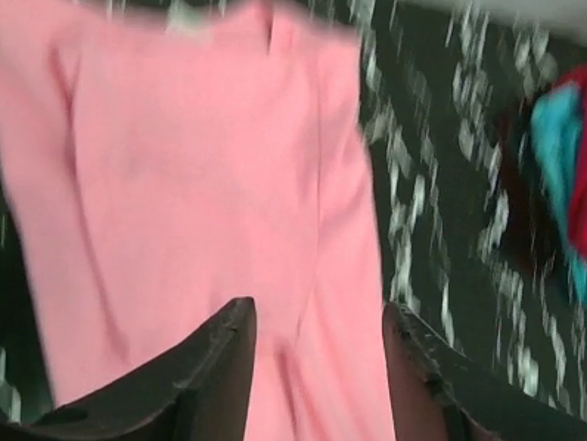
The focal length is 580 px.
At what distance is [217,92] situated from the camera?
1.243ft

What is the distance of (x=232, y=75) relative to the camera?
0.385 metres

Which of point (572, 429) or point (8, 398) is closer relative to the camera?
point (572, 429)

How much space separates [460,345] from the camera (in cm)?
45.9

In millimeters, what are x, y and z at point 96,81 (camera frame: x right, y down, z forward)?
(-113, -80, 340)

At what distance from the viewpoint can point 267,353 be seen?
360mm

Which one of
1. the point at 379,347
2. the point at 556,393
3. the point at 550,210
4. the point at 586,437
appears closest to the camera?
the point at 586,437

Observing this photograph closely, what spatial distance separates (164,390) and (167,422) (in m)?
0.013

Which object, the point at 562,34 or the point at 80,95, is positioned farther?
the point at 562,34

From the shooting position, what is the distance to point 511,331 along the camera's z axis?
49.5 cm

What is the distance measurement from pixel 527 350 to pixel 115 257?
37.0 cm

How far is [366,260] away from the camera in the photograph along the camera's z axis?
41.8 cm

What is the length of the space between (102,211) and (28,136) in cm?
5.4

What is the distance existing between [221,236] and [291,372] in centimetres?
9.7

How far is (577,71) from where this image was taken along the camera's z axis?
0.588m

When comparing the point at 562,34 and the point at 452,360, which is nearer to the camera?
the point at 452,360

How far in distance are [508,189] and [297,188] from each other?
0.793 ft

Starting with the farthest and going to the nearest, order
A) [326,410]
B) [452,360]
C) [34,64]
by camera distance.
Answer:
[326,410] > [34,64] > [452,360]

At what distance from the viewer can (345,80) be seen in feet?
1.447

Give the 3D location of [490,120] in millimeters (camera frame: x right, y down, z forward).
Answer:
(186, -95, 536)

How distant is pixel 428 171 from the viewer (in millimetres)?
477

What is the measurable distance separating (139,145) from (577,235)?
1.342 feet

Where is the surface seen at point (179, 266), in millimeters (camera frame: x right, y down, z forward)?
(-67, 27, 344)
